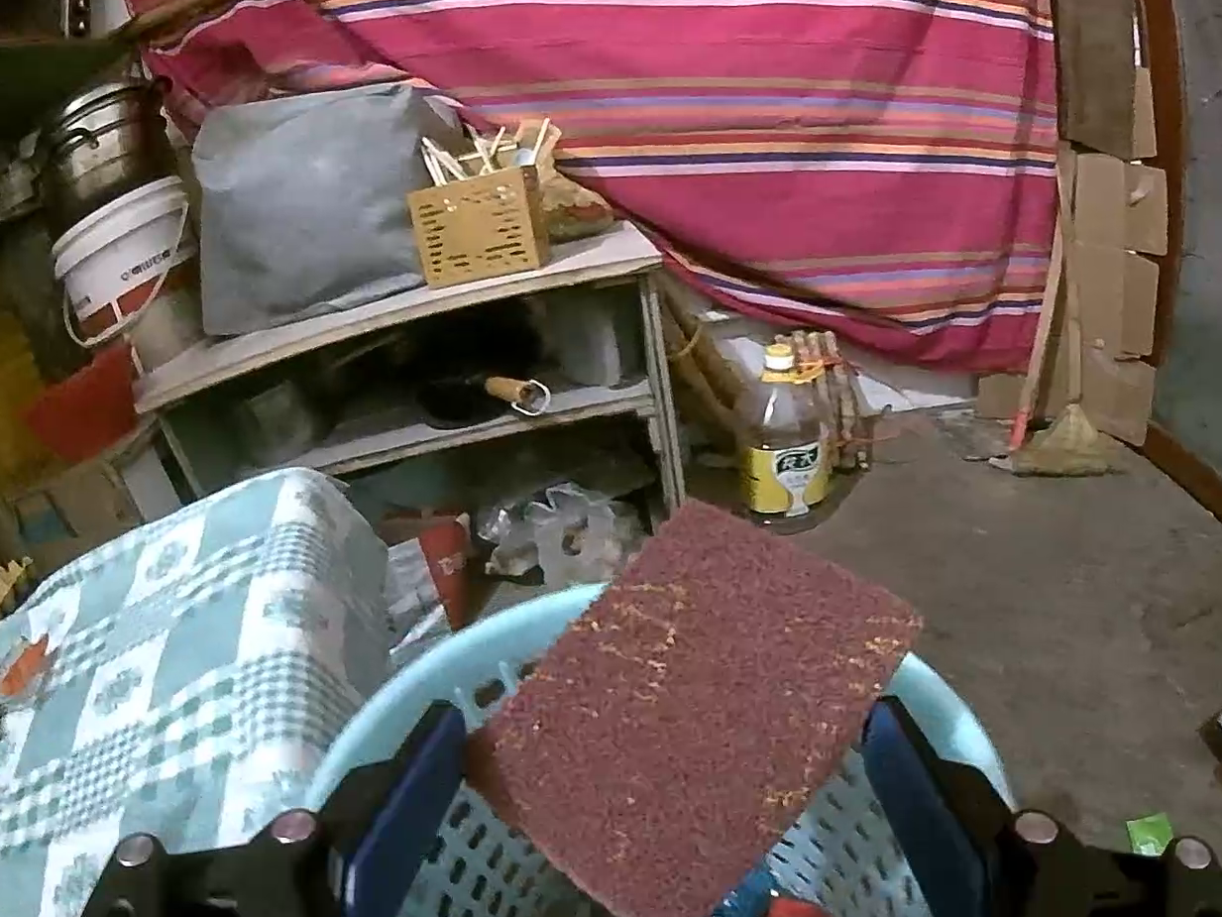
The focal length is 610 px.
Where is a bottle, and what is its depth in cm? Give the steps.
Pixel: (782, 415)
Opposite edges: (777, 342), (792, 518)
Apparent span = √((792 - 777)² + (518 - 342)²) = 177 px
True span ≈ 31.1 cm
Distance from the camera = focal length · true span / apparent span = 610 · 31.1 / 177 = 107.2 cm
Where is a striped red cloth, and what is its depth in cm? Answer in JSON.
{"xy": [809, 84], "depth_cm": 83.4}
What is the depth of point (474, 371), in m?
0.776
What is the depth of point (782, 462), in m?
1.020
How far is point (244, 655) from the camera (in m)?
0.285
